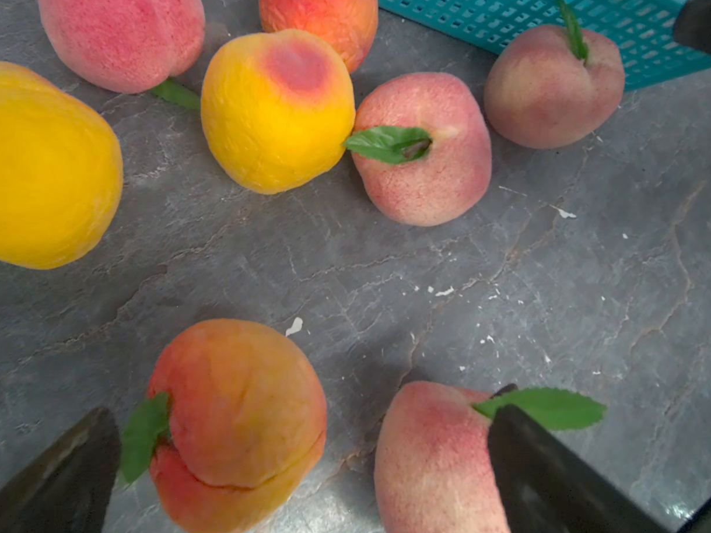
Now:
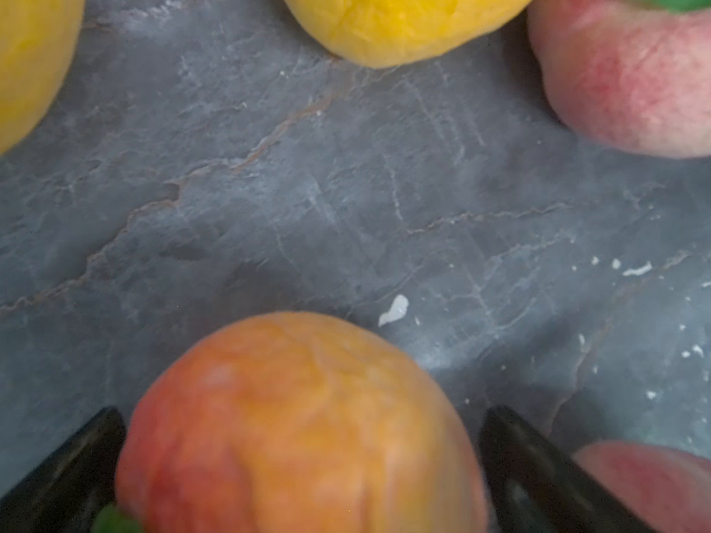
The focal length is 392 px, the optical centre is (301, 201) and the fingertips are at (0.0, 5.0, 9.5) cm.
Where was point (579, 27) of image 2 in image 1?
[365, 168]
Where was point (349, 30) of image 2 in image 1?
[249, 181]
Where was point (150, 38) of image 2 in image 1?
[149, 188]
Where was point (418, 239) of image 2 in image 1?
[306, 284]
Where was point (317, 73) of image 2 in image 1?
[242, 197]
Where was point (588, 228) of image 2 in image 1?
[410, 269]
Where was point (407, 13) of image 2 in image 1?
[273, 174]
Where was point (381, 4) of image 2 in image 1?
[260, 172]
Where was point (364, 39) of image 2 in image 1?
[257, 184]
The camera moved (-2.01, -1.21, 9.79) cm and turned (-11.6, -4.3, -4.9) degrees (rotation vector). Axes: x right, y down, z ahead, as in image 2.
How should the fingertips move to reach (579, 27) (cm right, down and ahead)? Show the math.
In image 1: (365, 168)
Lens distortion: small
With the camera's turn undone = (365, 168) rotated by (11.6, 4.3, 4.9) degrees = (405, 92)
Disparity in x = 405 − 579 = -174 px
Pixels from centre = 405 − 301 = 104 px
Depth = (focal length × move right − pixels from centre × move ahead) / disparity = (392 × (-2.01) − 104 × 9.79) / (-174) = (-787.92 − 1018.16) / (-174) = -1806.08 / (-174) = 10.4 cm
Right of the camera ≈ 7.4 cm
Down from the camera ≈ -4.4 cm
Offset = (right, down, depth) − fingertips = (7.4, -4.4, 10.4) − (0.0, 5.0, 9.5) = (7.4, -9.4, 0.9) cm
Would the fingertips close on that exact spot? no
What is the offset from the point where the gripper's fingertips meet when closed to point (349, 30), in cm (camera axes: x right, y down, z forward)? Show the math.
In image 1: (249, 181)
Lens distortion: small, but non-square pixels can throw off triangulation
Depth ≈ 9.4 cm
Right of the camera ≈ 1.1 cm
Down from the camera ≈ -3.8 cm
Offset = (right, down, depth) − fingertips = (1.1, -3.8, 9.4) − (0.0, 5.0, 9.5) = (1.1, -8.8, -0.1) cm
Would the fingertips close on that exact spot? no
